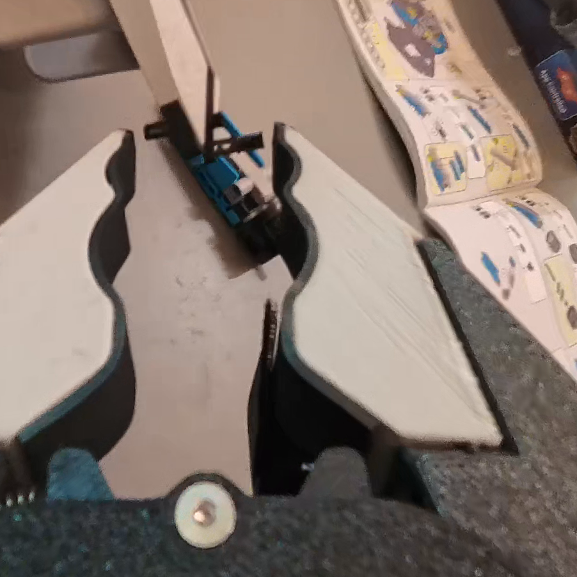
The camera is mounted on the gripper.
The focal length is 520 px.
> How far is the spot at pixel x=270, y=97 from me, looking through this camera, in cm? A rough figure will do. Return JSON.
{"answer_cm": 28}
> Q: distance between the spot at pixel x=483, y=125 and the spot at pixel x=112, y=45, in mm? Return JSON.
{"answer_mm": 285}
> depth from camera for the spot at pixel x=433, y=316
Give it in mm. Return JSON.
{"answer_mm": 85}
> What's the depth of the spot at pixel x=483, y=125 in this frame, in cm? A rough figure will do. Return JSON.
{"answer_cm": 36}
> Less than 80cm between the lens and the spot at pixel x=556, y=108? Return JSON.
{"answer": true}
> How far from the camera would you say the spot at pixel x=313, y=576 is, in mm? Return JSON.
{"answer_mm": 54}
